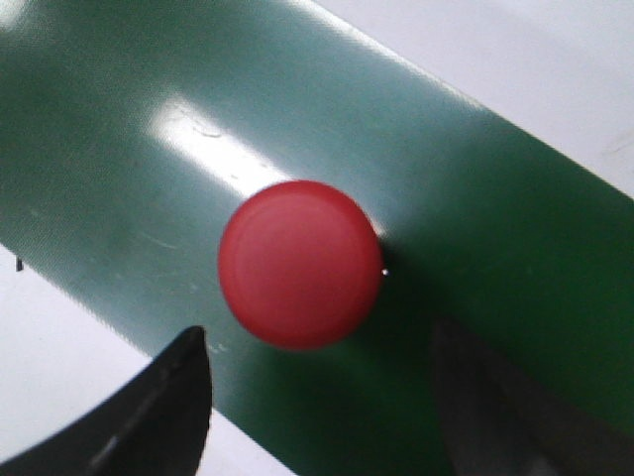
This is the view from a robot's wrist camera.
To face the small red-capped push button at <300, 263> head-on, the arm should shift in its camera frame up.
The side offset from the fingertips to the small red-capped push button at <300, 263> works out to 0.6 cm left.
